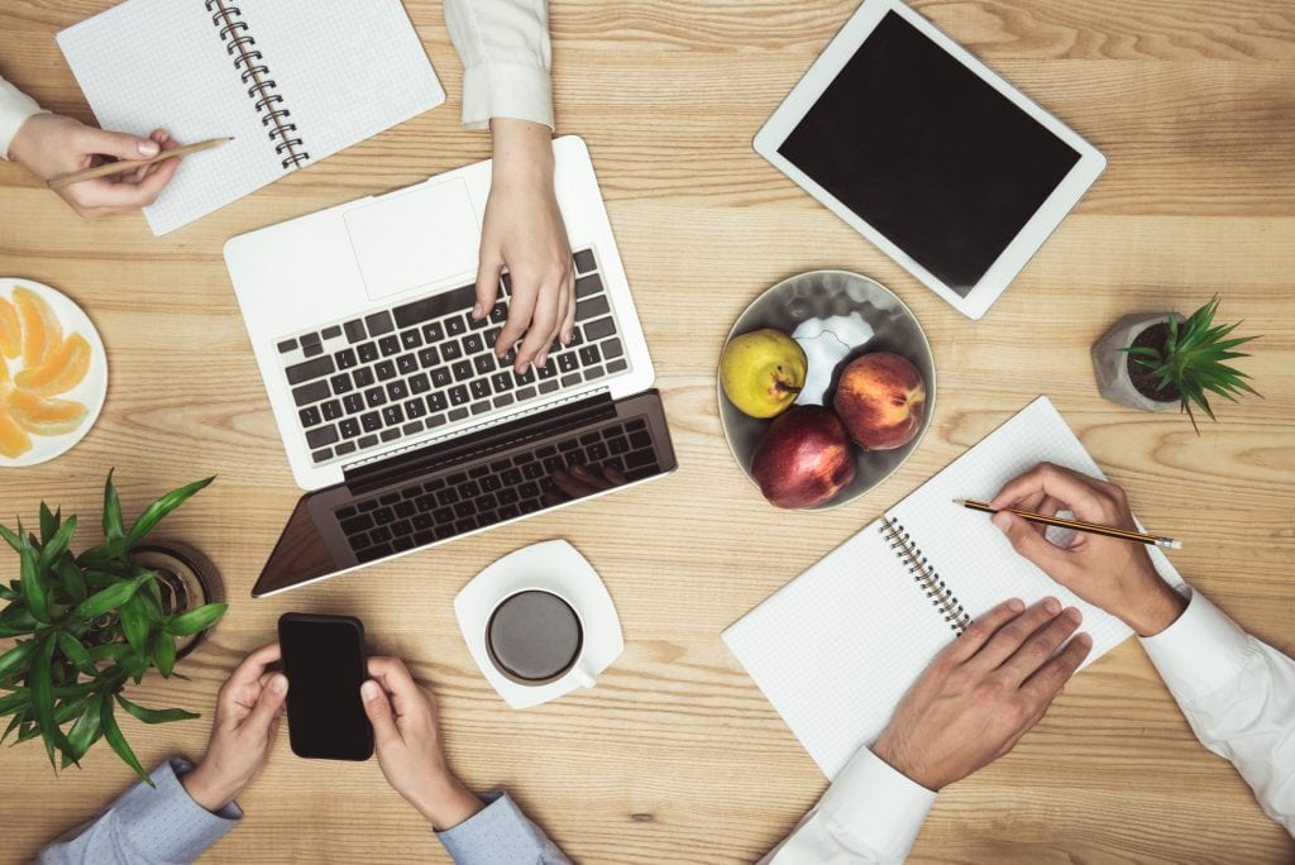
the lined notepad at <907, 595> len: 338 millimetres
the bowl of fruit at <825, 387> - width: 193 millimetres
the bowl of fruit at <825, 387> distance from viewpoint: 831 millimetres
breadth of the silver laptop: 318 millimetres
